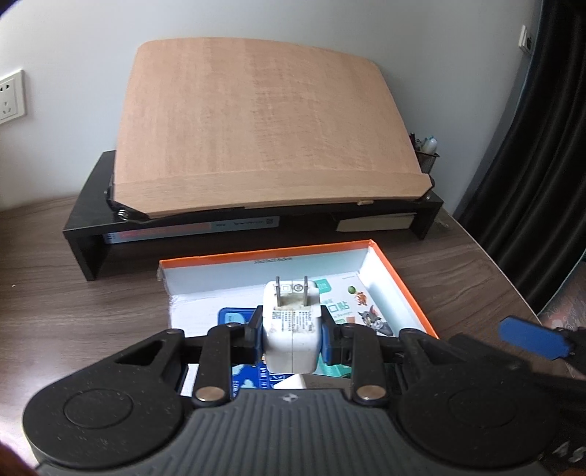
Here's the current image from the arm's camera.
What's the range from the camera to the tilted wooden board seen at x=264, y=128? Round it. Reply in plain English.
Close to 11 in.
how much further back is the glossy teal plaster carton seen at x=361, y=309 compared to the smooth white blocky charger plug seen at x=292, y=330
Round it. Reply in plain English.
by 5 in
From where this photo was taken, how far away is the wooden desk seen at x=73, y=293? Round it. Reply in plain English.
Around 9 in.
If I drew a straight line from the tilted wooden board seen at x=264, y=128 to the glossy teal plaster carton seen at x=361, y=309, how long would it be? Round it. Reply in plain English.
roughly 8 in
If I'm looking through this camera, how far away is the black shelf seen at x=92, y=205? Round it. Reply in plain English.
The depth is 9 in.
what is distance between the black shelf seen at x=92, y=205 and the point at x=347, y=66
Round it. Reply in plain English.
~16 in
